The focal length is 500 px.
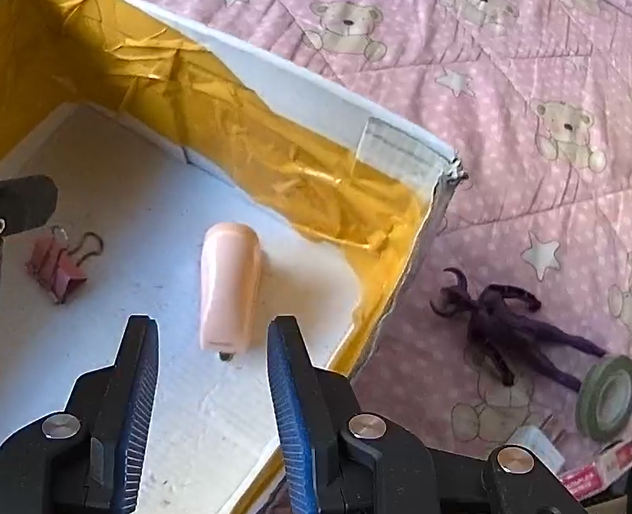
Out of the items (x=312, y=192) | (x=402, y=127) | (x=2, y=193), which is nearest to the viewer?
(x=2, y=193)

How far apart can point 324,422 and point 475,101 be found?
28.8cm

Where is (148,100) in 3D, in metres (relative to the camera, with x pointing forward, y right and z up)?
(0.234, -0.083, 0.079)

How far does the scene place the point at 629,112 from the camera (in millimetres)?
333

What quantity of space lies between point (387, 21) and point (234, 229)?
0.715ft

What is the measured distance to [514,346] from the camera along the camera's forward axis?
252 millimetres

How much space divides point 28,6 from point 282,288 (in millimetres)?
199

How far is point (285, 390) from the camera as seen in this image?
0.321 feet

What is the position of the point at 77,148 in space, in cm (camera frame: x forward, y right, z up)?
(27.4, -14.4, 6.5)

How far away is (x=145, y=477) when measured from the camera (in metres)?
0.216

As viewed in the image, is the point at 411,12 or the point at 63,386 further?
the point at 411,12

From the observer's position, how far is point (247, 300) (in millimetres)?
222

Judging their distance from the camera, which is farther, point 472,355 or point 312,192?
point 472,355

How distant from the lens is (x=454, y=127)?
0.307 meters

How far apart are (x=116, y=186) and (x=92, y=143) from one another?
0.036 m

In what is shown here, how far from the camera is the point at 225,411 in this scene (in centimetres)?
23.3

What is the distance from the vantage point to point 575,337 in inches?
10.01

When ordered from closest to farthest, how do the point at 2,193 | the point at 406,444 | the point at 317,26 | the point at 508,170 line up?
the point at 406,444, the point at 2,193, the point at 508,170, the point at 317,26

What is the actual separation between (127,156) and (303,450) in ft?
0.791

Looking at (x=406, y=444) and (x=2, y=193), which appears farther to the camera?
(x=2, y=193)

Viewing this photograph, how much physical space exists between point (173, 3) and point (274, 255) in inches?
8.49

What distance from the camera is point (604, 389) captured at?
0.779ft

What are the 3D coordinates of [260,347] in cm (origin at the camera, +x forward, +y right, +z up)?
(24.5, -2.7, -4.5)
